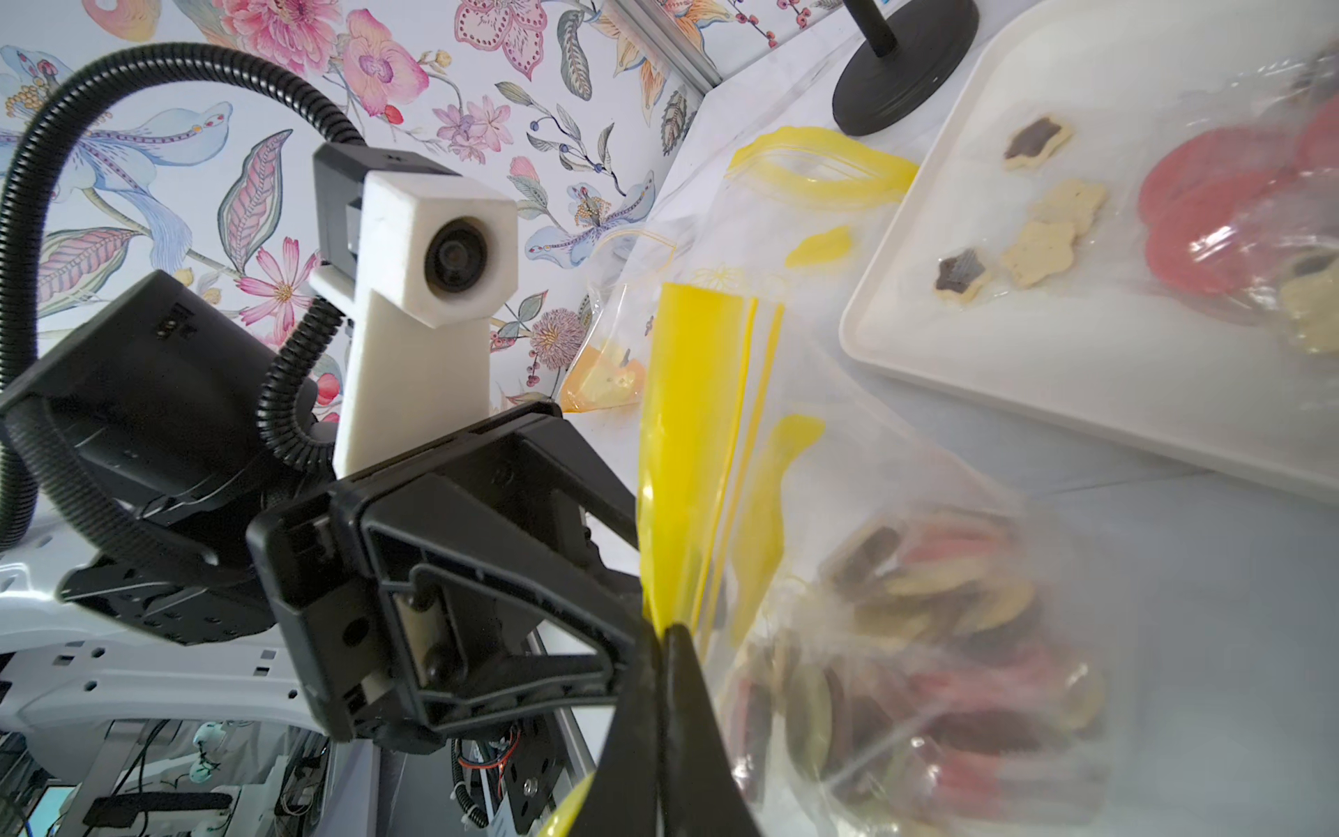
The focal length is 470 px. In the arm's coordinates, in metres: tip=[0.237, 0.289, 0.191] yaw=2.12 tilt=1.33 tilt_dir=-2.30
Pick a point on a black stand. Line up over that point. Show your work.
Black stand: pixel (899, 68)
Going straight down, the gripper lands at: (1006, 760)
Gap right in the picture ≈ 0.118 m (measured parallel to the ground, though from here the point appears left of the landing spot)
Gap up in the picture ≈ 0.397 m
Picture right, in the arm's axes = (cos(yaw), sin(yaw)) = (cos(2.12), sin(2.12)) = (-0.522, 0.853)
Picture up, in the arm's axes = (-sin(yaw), cos(yaw)) = (-0.853, -0.522)
Move = gap right * picture right + gap up * picture up = 0.118 * (-0.522, 0.853) + 0.397 * (-0.853, -0.522) = (-0.400, -0.107) m
Goal = tip + move = (0.237, 0.289) + (-0.400, -0.107) = (-0.163, 0.182) m
Length of the move = sqrt((-0.400)^2 + (-0.107)^2) = 0.414 m
Lined up before moving (within 0.02 m)? 0.414 >= 0.02, so no
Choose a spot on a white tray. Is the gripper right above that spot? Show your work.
White tray: pixel (1095, 356)
Going straight down, the gripper lands at: (1006, 760)
Gap right in the picture ≈ 0.097 m
Gap up in the picture ≈ 0.125 m
Picture right, in the arm's axes = (cos(yaw), sin(yaw)) = (cos(2.12), sin(2.12)) = (-0.522, 0.853)
Picture up, in the arm's axes = (-sin(yaw), cos(yaw)) = (-0.853, -0.522)
Move = gap right * picture right + gap up * picture up = 0.097 * (-0.522, 0.853) + 0.125 * (-0.853, -0.522) = (-0.157, 0.017) m
Goal = tip + move = (0.237, 0.289) + (-0.157, 0.017) = (0.080, 0.306) m
Length of the move = sqrt((-0.157)^2 + 0.017^2) = 0.158 m
Lined up (within 0.02 m)? 0.158 >= 0.02, so no
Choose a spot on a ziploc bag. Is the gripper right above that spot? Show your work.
Ziploc bag: pixel (783, 239)
Going straight down, the gripper lands at: (1006, 760)
Gap right in the picture ≈ -0.016 m
Gap up in the picture ≈ 0.353 m
Picture right, in the arm's axes = (cos(yaw), sin(yaw)) = (cos(2.12), sin(2.12)) = (-0.522, 0.853)
Picture up, in the arm's axes = (-sin(yaw), cos(yaw)) = (-0.853, -0.522)
Move = gap right * picture right + gap up * picture up = -0.016 * (-0.522, 0.853) + 0.353 * (-0.853, -0.522) = (-0.293, -0.198) m
Goal = tip + move = (0.237, 0.289) + (-0.293, -0.198) = (-0.056, 0.091) m
Length of the move = sqrt((-0.293)^2 + (-0.198)^2) = 0.354 m
Lined up (within 0.02 m)? 0.354 >= 0.02, so no
